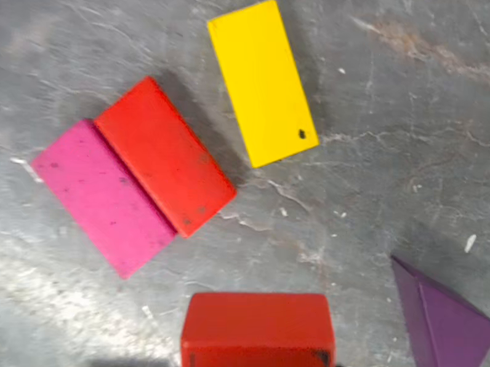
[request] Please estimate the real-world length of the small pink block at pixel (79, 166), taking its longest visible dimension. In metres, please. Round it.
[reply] 0.06 metres
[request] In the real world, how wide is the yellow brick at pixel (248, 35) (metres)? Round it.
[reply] 0.03 metres
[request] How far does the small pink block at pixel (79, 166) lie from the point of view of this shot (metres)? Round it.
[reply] 0.17 metres
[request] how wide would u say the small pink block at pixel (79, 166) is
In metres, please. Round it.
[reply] 0.03 metres
